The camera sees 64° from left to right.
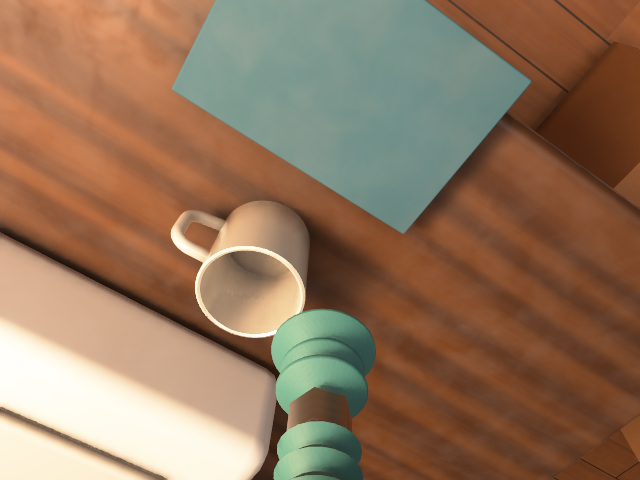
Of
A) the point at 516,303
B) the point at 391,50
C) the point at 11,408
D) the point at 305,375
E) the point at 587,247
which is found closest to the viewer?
the point at 305,375

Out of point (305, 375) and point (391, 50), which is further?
point (391, 50)

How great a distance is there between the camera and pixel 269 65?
39.0cm

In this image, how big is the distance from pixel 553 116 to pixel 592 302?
76.6cm

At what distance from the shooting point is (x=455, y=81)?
390mm

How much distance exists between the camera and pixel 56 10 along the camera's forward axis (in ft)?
1.340

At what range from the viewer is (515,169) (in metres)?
0.454

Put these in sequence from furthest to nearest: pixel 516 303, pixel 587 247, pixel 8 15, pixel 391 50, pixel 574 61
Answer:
1. pixel 574 61
2. pixel 516 303
3. pixel 587 247
4. pixel 8 15
5. pixel 391 50

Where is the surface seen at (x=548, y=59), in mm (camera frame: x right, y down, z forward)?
(502, -396, 1121)

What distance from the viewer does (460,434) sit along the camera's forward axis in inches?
24.18

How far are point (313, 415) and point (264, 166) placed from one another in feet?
1.259

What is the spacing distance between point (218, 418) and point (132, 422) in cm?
7.5

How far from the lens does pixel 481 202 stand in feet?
1.543

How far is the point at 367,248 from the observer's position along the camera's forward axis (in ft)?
1.636

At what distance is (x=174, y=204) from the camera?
1.593 ft

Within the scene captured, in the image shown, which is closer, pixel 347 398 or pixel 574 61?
pixel 347 398

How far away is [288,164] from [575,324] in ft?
1.114

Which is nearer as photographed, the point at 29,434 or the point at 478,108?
the point at 478,108

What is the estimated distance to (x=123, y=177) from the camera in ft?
1.558

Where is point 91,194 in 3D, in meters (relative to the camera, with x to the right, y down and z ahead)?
(-0.217, -0.043, 0.485)

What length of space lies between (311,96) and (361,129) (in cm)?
4.8

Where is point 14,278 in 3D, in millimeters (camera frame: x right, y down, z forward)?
(-275, 35, 459)

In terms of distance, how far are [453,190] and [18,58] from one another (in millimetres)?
391
